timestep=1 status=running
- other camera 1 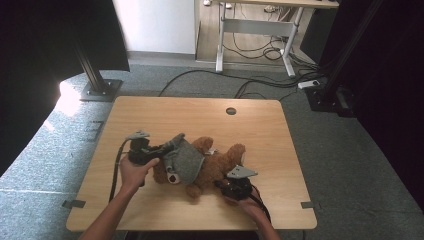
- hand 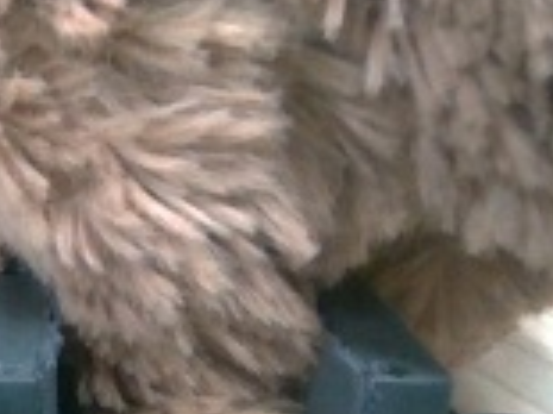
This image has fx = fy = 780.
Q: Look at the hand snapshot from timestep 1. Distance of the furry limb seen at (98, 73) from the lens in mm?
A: 75 millimeters
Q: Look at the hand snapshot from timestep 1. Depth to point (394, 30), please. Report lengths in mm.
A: 74 millimeters
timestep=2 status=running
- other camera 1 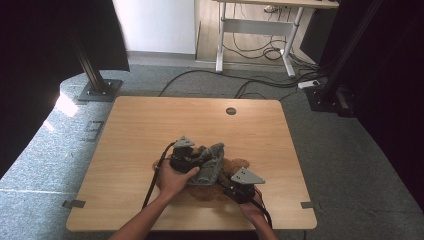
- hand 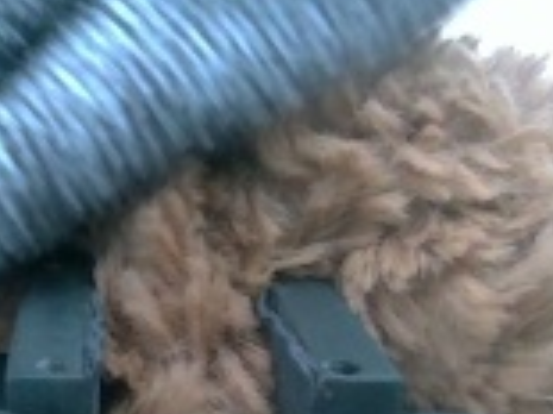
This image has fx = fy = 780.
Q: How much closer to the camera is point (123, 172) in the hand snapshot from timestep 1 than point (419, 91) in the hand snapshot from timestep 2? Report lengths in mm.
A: 32 millimeters
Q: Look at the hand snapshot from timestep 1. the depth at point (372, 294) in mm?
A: 94 millimeters
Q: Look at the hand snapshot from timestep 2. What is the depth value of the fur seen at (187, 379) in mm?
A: 85 millimeters
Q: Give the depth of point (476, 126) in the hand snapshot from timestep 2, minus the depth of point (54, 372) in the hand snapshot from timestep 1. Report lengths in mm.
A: 34 millimeters
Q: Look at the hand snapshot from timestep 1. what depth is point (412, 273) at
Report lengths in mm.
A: 96 millimeters
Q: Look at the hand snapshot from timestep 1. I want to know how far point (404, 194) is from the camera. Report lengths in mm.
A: 84 millimeters
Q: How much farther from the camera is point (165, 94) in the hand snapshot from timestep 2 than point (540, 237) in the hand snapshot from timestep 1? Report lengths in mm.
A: 26 millimeters
